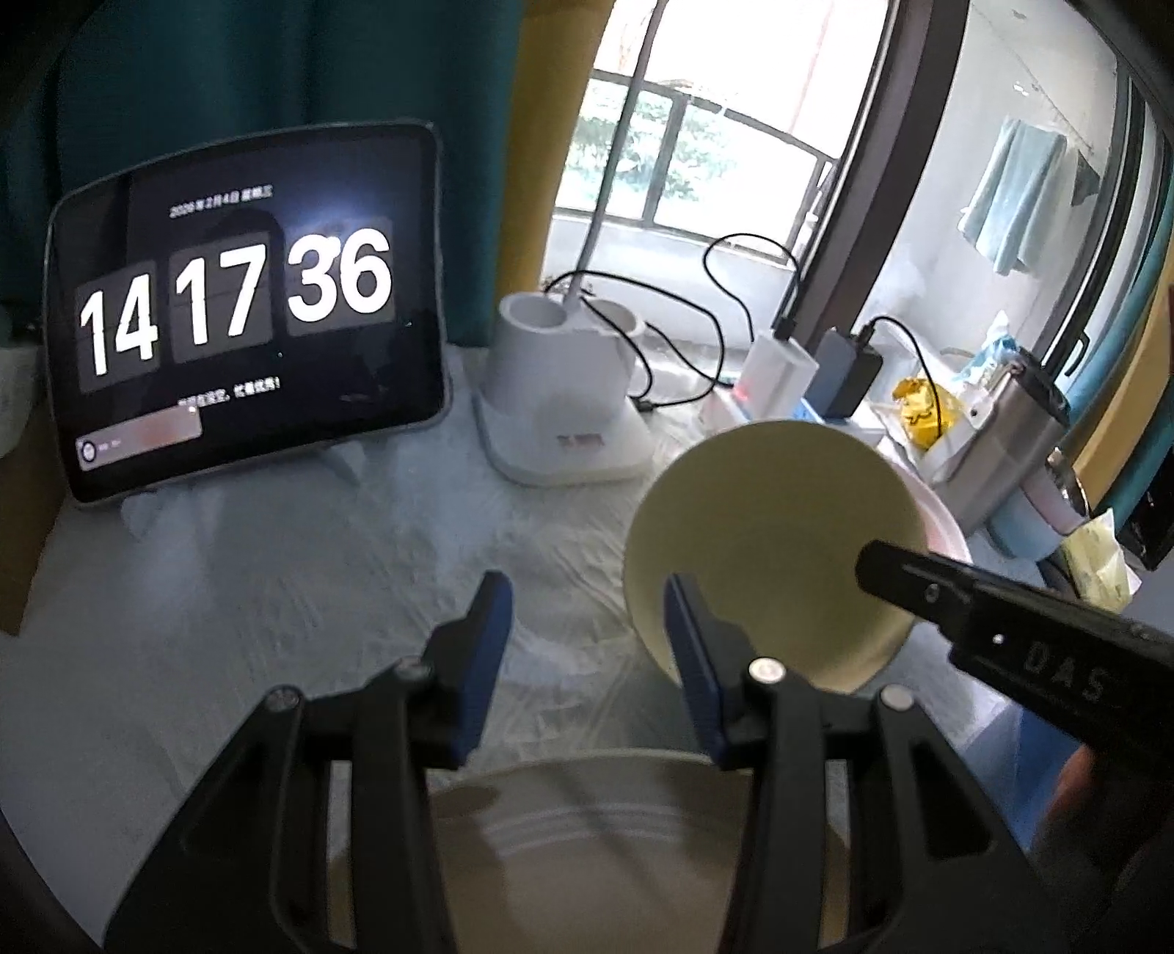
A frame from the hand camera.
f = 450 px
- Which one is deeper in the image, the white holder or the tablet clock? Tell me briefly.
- The farther one is the white holder.
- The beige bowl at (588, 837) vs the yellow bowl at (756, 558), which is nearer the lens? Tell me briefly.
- It's the beige bowl.
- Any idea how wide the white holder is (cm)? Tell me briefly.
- Maybe 9.0 cm.
